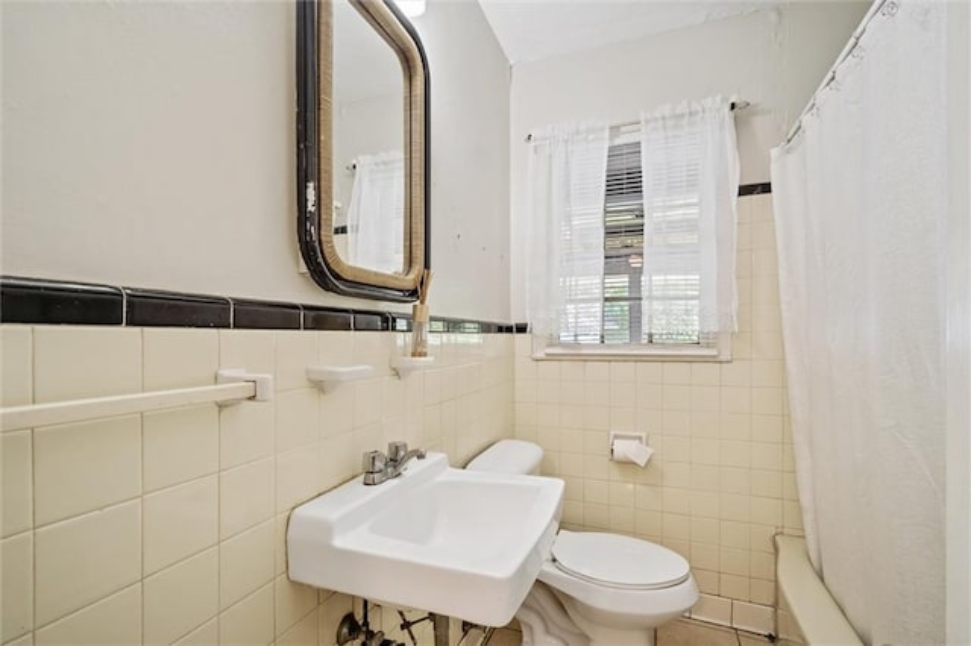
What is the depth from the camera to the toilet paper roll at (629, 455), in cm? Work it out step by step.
Opposite edges: (610, 447), (652, 456)
Physical size across the line of sight ≈ 18.4 cm
Apparent size = sqrt((652 - 610)^2 + (456 - 447)^2) = 43 px
Focal length ≈ 450 px
Distance = focal length * physical size / apparent size = 450 * 18.4 / 43 = 192.6 cm
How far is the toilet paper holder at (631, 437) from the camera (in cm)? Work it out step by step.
Opposite edges: (609, 445), (647, 445)
Physical size across the line of sight ≈ 16.9 cm
Apparent size = 647 - 609 = 38 px
Distance = focal length * physical size / apparent size = 450 * 16.9 / 38 = 200.1 cm
